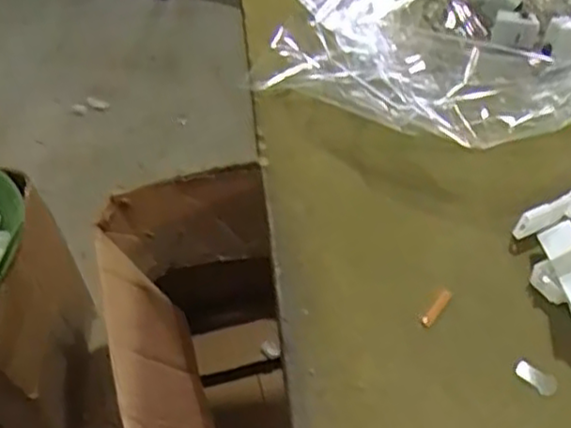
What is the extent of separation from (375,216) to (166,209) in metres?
0.640

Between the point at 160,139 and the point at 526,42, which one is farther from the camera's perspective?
the point at 160,139

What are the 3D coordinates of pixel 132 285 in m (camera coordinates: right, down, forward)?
(-0.189, 0.089, 0.878)

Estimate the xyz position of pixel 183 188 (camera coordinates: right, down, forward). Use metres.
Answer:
(-0.138, -0.035, 0.962)

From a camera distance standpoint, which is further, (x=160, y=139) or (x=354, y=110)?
(x=160, y=139)

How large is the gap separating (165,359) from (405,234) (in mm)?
536

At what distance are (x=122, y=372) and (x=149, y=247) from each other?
0.767 ft

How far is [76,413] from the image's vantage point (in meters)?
1.080

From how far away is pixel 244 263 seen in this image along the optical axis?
106.3cm

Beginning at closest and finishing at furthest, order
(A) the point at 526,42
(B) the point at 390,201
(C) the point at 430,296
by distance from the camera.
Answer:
(C) the point at 430,296 → (B) the point at 390,201 → (A) the point at 526,42

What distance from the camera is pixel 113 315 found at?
0.825 m

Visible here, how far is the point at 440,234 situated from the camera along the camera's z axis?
35.7 centimetres

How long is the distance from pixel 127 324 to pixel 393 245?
0.545m

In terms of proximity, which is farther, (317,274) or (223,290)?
(223,290)

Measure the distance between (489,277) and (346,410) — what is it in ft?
0.324

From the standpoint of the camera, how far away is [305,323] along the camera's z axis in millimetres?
324

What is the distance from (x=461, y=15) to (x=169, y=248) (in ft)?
2.008

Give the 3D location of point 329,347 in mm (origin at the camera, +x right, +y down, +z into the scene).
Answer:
(20, 60, 318)

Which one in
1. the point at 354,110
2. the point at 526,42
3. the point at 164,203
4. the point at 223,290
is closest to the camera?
the point at 354,110

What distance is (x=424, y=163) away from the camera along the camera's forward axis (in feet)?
1.285

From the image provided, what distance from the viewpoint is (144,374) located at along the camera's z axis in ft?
2.595

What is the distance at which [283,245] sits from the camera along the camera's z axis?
1.163ft

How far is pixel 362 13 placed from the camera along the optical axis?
0.447 m
